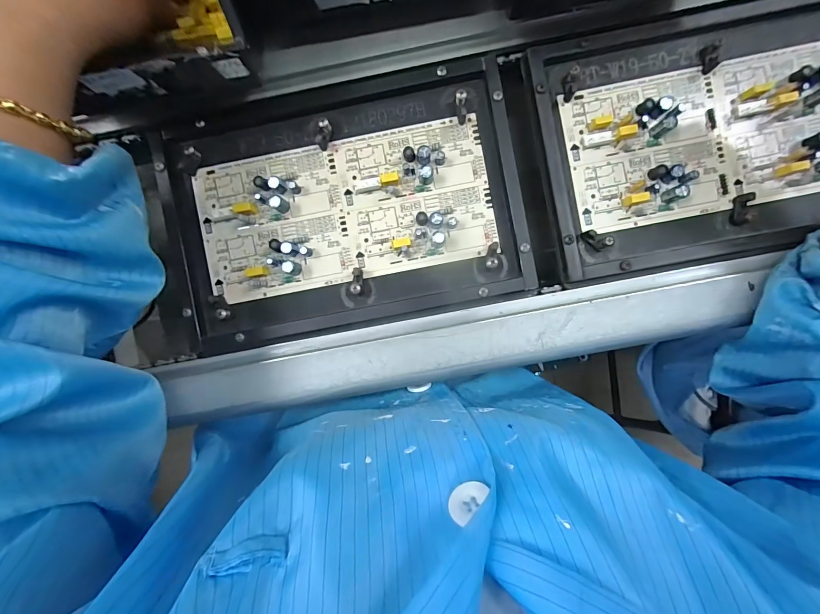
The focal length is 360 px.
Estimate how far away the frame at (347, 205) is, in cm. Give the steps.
Edge pixels: (180, 240), (516, 171)
True size ≈ 25.4 cm
Size in pixels = √((516 - 180)² + (240 - 171)²) = 343 px
Distance from the camera = focal length × true size / size in pixels = 360 × 25.4 / 343 = 26.7 cm
